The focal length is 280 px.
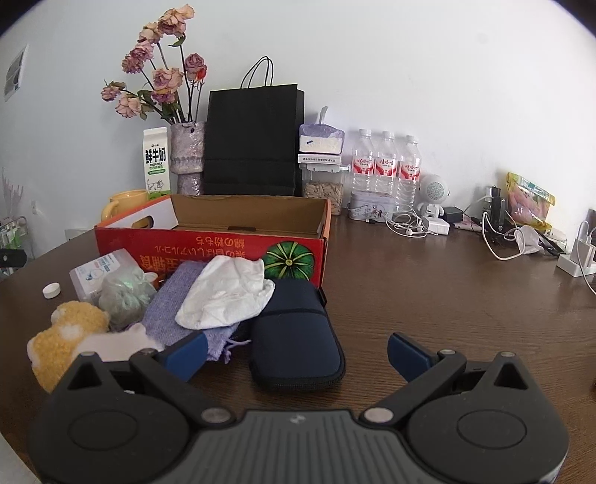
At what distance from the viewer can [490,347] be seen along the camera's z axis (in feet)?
0.764

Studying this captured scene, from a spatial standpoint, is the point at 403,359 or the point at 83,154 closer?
the point at 403,359

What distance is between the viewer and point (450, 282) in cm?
36.5

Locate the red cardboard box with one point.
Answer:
(208, 250)

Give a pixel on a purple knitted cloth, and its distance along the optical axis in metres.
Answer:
(171, 305), 0.240 metres

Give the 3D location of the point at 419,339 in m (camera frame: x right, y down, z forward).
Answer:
(0.121, 0.070, 0.251)

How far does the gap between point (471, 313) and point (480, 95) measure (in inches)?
26.47

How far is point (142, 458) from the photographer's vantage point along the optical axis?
0.037 metres

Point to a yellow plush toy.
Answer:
[62, 335]

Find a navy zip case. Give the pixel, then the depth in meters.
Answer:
(298, 335), 0.212 meters

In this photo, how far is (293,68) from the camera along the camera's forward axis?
0.626 m

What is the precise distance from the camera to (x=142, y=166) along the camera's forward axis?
32.69 inches

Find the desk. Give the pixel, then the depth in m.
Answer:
[427, 298], 0.323 m

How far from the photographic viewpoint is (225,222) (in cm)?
52.5

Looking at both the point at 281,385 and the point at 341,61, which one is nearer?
the point at 281,385

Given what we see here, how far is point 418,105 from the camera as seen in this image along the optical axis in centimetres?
60.6

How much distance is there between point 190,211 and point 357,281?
1.192 ft

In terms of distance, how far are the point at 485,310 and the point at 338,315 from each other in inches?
7.93

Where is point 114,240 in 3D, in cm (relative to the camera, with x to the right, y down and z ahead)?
(-25.0, -3.8, 31.6)

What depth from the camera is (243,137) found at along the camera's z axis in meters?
0.636

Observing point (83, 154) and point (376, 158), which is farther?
point (83, 154)

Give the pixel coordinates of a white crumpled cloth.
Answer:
(226,293)
